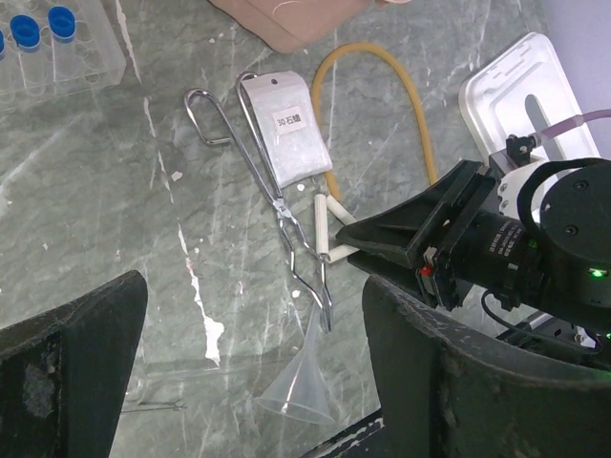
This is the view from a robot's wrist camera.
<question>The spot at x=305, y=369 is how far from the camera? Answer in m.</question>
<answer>0.360 metres.</answer>
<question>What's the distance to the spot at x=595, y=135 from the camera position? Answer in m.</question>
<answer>Somewhere near 0.660 metres.</answer>
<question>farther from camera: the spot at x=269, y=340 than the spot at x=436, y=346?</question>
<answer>Yes</answer>
